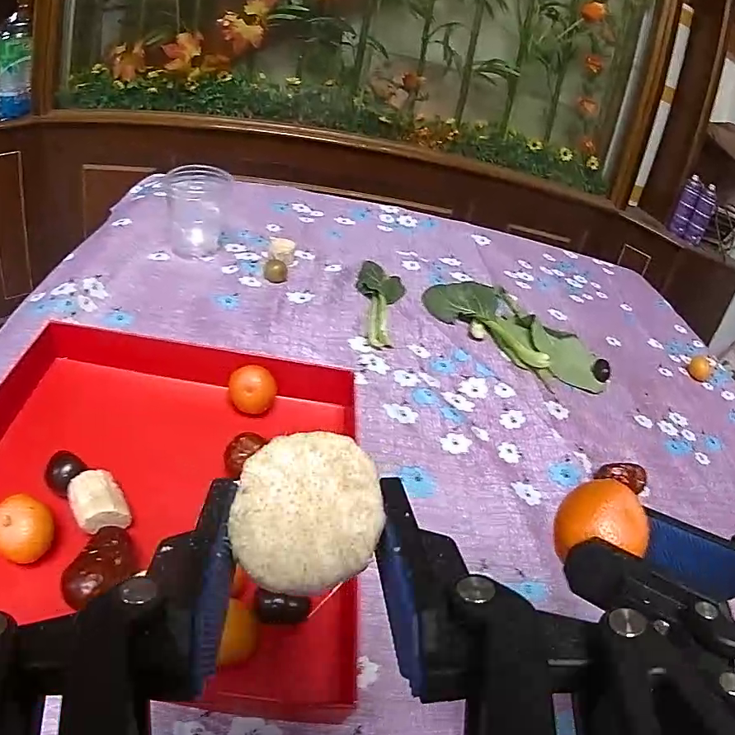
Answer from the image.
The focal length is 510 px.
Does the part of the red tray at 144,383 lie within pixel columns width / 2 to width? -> no
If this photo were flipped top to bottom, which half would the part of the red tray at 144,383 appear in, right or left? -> left
